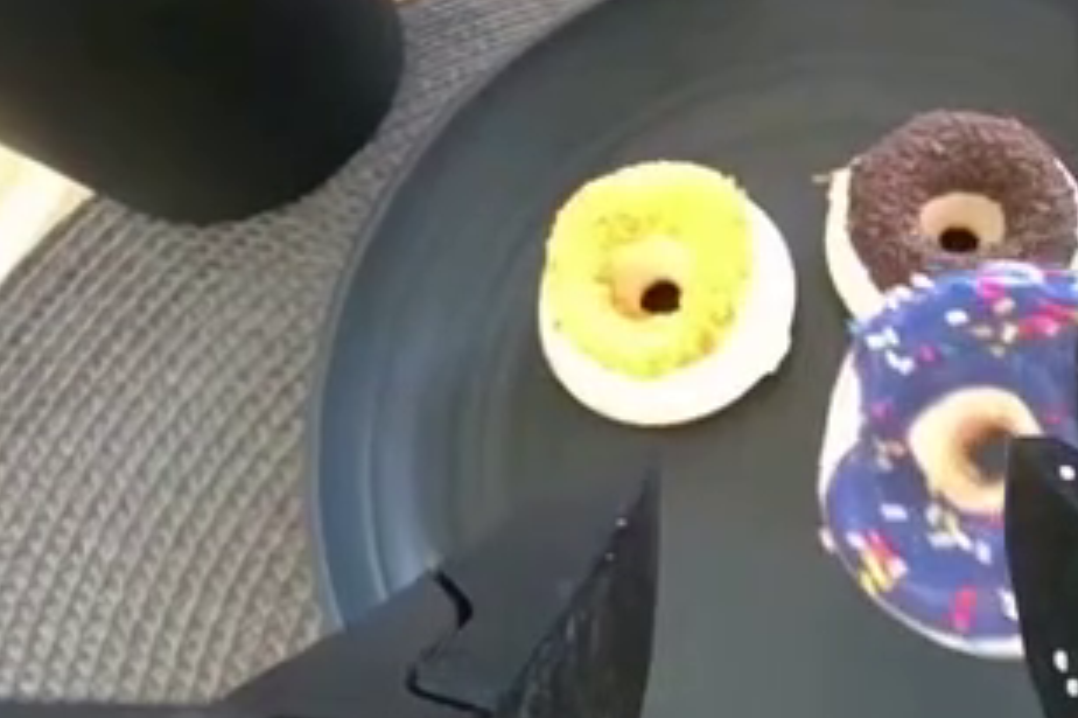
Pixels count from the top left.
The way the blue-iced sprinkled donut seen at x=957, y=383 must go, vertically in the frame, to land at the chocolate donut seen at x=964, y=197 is up.
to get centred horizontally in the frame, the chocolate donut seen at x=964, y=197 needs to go left.
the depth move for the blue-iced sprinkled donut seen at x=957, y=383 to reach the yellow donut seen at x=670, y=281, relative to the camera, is farther
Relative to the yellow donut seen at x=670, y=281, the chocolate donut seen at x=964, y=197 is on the right in the image.
